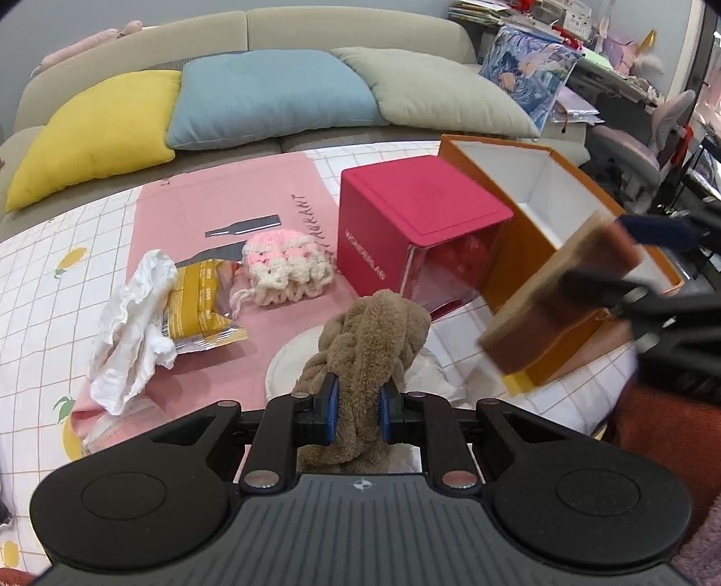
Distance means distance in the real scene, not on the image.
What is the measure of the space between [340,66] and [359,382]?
76.3 cm

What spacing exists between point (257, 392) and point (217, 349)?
60 millimetres

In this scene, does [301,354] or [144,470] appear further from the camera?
[301,354]

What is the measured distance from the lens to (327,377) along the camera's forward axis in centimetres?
12.8

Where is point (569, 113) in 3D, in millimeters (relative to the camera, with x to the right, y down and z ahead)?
(645, -586, 785)

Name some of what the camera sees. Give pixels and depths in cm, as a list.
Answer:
- orange box [500, 167]: 43.7 cm
- brown plush toy [374, 333]: 14.0 cm
- pink mat [225, 203]: 43.5 cm
- closed magenta box [414, 225]: 24.4 cm
- white crumpled cloth [130, 315]: 21.4 cm
- yellow packet [198, 302]: 26.8 cm

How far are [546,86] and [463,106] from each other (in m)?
0.38

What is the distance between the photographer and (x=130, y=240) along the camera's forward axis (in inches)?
14.80

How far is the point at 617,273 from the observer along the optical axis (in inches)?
5.04

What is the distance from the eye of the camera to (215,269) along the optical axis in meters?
0.30

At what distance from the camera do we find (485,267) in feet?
1.06

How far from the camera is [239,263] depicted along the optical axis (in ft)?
1.19

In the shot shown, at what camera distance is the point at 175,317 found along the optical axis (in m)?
0.25

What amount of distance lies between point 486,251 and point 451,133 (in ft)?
1.66

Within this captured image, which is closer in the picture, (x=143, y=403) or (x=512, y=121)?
(x=143, y=403)

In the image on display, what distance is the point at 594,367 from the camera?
0.31m

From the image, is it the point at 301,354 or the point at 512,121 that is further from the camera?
the point at 512,121

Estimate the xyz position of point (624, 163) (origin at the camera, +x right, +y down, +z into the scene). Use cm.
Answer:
(119.7, -63.2, 109.7)
